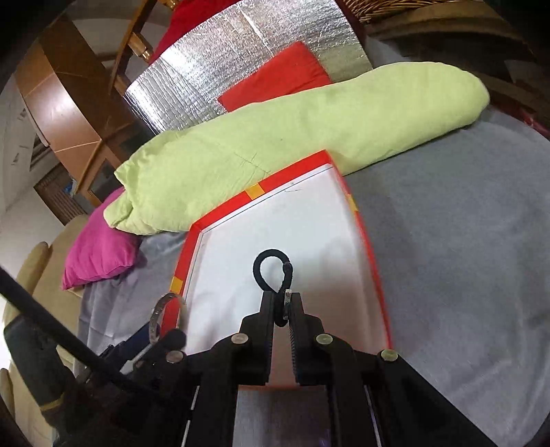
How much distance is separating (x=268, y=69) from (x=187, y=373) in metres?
0.860

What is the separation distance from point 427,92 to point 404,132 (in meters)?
0.080

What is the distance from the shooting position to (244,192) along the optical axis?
1.050ft

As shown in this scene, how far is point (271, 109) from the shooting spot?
0.279 metres

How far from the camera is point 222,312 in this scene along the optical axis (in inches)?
8.93

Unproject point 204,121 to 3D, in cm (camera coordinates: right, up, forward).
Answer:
(-32.9, 53.3, 78.1)

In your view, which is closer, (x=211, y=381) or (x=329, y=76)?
(x=211, y=381)

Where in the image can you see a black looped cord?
(272, 272)

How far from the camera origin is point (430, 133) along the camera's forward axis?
0.696 ft

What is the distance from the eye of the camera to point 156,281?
15.71 inches

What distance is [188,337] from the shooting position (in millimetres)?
234

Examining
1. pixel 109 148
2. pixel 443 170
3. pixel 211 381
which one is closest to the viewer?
pixel 211 381

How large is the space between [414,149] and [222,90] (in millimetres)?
786

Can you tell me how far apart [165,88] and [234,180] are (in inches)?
30.72

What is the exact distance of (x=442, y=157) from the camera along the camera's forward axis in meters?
0.200

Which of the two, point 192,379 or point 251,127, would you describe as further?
point 251,127

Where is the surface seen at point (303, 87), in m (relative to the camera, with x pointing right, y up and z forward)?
(0.086, 0.533, 0.584)

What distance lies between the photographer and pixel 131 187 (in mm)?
377
